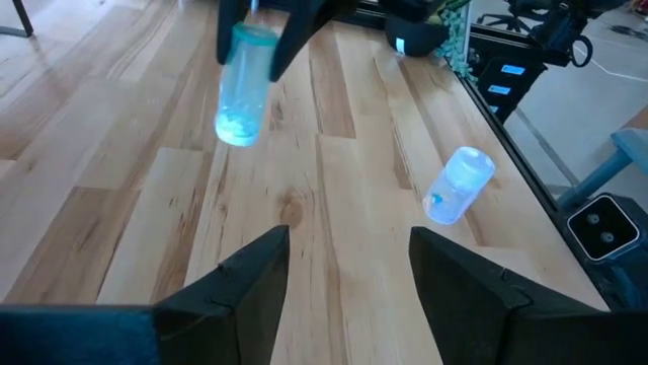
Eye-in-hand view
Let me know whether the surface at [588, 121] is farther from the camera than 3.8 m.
No
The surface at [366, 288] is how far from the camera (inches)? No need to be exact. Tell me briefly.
Along the camera's viewing axis, the surface at [366, 288] is 9 in out.
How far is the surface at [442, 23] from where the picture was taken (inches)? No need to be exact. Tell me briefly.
In this image, the depth of the surface at [442, 23] is roughly 18 in.
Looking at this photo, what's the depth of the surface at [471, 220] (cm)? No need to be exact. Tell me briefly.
The estimated depth of the surface at [471, 220] from the camera is 28 cm.
